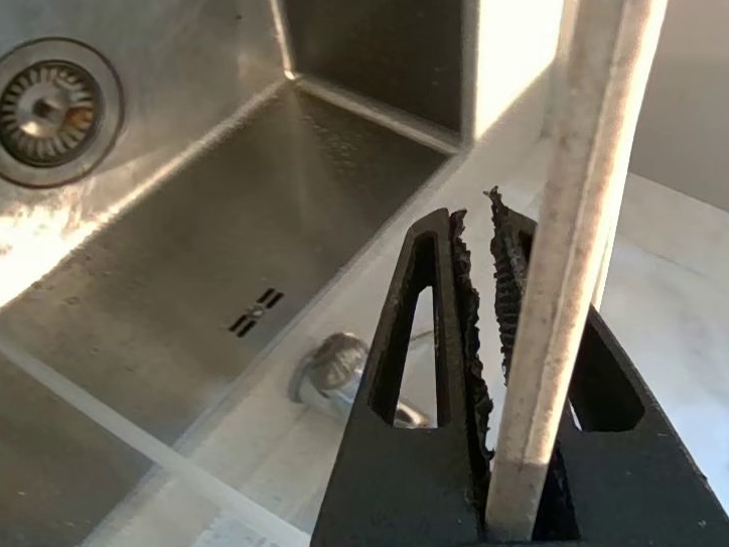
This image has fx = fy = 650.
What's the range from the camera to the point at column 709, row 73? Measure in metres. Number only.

0.593

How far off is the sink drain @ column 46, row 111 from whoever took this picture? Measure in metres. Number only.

0.498

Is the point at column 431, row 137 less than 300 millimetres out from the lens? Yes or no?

no

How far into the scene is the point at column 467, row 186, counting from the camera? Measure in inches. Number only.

25.1

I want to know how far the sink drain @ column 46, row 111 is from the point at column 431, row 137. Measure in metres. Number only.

0.323

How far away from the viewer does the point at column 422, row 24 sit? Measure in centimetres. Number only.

53.6

